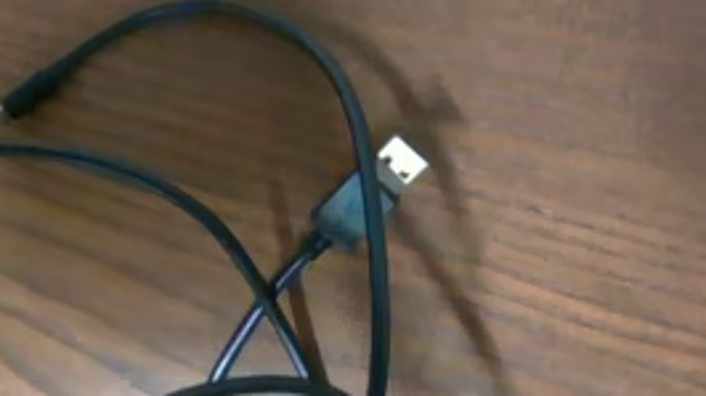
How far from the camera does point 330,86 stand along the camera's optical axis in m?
0.269

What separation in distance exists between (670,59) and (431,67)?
63 mm

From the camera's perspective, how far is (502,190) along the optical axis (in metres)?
0.260

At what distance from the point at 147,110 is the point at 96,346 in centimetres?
7.8

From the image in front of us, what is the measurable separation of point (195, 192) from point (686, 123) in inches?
5.50

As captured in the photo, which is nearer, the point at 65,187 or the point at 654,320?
the point at 654,320

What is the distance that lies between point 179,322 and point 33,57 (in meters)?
0.102

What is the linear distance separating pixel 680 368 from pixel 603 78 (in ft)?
0.270

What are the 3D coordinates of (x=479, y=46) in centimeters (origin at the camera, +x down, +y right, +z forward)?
(-4.3, 3.4, 26.5)

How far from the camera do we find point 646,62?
26.0 centimetres

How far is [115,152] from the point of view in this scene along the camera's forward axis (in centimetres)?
27.4

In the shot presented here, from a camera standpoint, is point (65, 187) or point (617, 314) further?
point (65, 187)

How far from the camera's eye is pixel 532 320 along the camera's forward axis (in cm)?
25.4

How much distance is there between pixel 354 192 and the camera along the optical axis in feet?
0.835

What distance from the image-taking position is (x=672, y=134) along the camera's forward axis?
257 millimetres

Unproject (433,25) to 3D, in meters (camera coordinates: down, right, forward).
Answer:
(-0.049, 0.022, 0.268)

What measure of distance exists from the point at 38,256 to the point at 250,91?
0.288ft

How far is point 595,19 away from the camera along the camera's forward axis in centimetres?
26.3

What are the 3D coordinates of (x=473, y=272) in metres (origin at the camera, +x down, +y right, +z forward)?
(0.022, 0.033, 0.258)

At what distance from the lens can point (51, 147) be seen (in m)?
0.275
